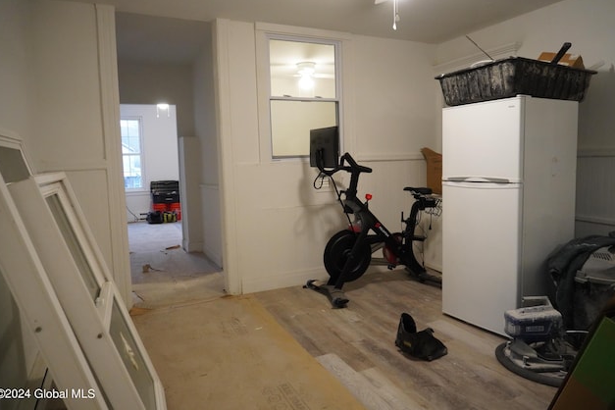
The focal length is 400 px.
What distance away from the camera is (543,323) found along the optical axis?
2.27m

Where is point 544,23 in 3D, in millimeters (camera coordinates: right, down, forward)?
(1994, -1529, 3376)

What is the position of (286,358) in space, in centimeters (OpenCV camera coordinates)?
(-13, 94, 249)

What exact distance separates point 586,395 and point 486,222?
160 cm

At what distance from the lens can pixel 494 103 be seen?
2624 mm

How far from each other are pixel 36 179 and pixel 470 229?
8.39 ft

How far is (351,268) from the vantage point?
3.65m

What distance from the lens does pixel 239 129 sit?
3623 millimetres

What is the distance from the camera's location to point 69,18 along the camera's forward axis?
121 inches

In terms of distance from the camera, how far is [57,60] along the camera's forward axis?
3075 millimetres

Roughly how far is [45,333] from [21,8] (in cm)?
268

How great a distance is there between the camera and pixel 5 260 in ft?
3.68

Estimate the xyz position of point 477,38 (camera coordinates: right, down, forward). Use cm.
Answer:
(168, -165, 399)

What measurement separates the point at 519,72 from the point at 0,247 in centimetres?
273

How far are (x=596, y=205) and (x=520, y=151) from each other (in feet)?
3.50

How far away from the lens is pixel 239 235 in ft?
12.1

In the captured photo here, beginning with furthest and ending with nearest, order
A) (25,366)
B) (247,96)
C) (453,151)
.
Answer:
(247,96)
(453,151)
(25,366)

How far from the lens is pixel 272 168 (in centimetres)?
379

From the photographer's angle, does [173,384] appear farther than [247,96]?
No

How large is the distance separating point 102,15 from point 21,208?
2488mm

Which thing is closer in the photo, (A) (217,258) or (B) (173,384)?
(B) (173,384)

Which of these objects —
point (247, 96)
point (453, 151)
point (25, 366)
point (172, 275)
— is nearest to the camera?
point (25, 366)

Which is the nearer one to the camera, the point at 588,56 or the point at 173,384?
the point at 173,384
